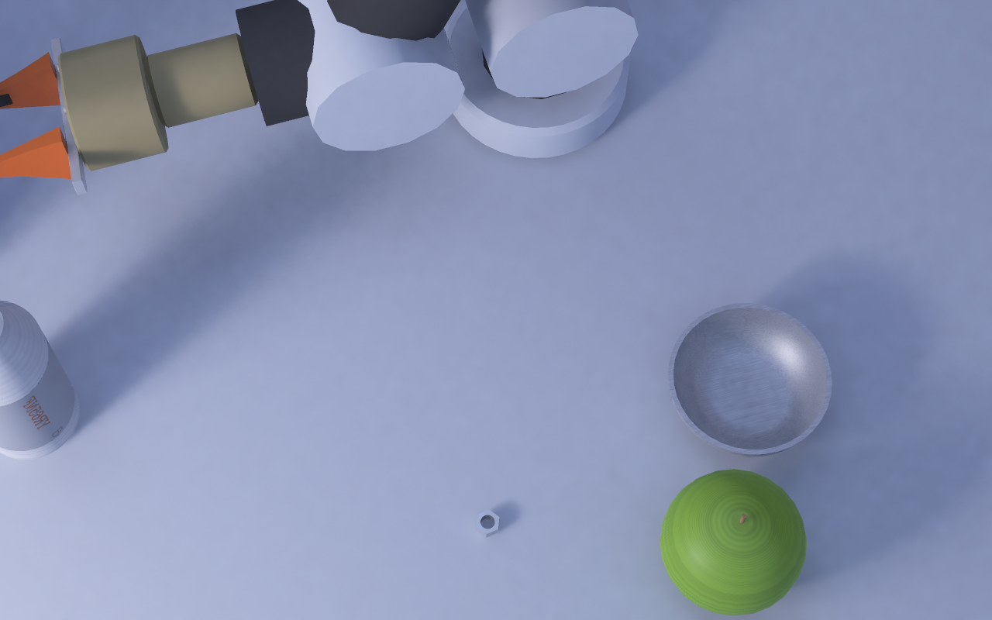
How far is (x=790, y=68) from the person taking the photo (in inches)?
46.15

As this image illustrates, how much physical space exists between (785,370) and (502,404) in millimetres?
171

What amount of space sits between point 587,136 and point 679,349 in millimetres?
161

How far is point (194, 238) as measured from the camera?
111.8 cm

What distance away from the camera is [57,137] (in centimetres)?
100.9

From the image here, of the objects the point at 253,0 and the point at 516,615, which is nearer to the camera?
the point at 516,615

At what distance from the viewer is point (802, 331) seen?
3.481 feet

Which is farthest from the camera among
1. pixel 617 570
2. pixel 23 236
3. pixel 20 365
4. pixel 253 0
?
pixel 253 0

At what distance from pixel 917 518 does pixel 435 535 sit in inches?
11.02

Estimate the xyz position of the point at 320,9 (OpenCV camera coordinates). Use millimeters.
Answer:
(-99, -170, 1018)

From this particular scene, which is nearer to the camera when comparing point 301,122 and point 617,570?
point 617,570

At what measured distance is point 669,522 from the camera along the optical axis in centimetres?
98.9

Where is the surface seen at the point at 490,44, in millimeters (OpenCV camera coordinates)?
(-3, -153, 1038)

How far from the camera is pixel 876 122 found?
1.156 metres

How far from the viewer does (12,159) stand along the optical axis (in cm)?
101.5

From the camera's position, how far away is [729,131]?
115.2 centimetres

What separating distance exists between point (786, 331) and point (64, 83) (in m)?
0.444
